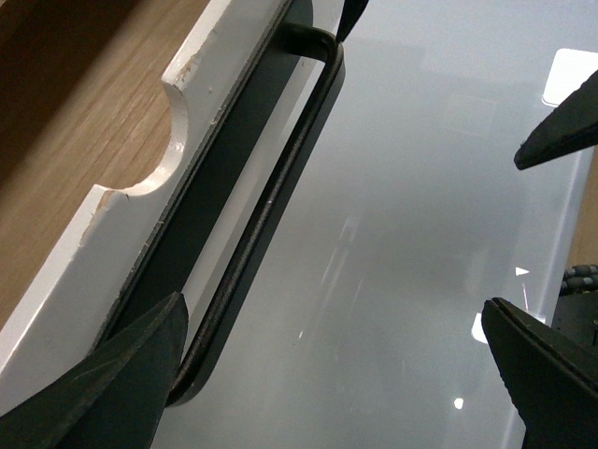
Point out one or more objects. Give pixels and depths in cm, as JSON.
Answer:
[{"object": "panel", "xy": [121, 233], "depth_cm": 11.4}, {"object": "half-round notch", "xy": [159, 141], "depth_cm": 20.0}, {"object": "handle", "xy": [271, 205], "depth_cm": 13.1}]

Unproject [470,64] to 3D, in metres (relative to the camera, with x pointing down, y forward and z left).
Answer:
(-0.155, 0.345, -0.160)

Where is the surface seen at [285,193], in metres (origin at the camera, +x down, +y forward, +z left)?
(-0.013, 0.137, 0.005)

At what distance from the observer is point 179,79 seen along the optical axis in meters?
0.118

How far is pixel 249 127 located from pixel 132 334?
97mm

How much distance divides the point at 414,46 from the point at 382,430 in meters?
0.343

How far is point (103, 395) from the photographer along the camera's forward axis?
0.066m

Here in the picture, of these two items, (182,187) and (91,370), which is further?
(182,187)

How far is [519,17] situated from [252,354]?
1.286 ft

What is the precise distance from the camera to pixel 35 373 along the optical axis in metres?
0.102

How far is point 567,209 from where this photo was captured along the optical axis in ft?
0.908

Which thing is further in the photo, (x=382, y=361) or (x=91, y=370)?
(x=382, y=361)

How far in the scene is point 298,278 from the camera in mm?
301

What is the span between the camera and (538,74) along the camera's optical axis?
1.066 ft

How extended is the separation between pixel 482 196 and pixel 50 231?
11.56 inches

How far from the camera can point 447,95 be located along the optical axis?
0.337 meters

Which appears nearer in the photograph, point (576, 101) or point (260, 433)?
point (576, 101)

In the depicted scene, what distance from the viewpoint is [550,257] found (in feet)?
0.872
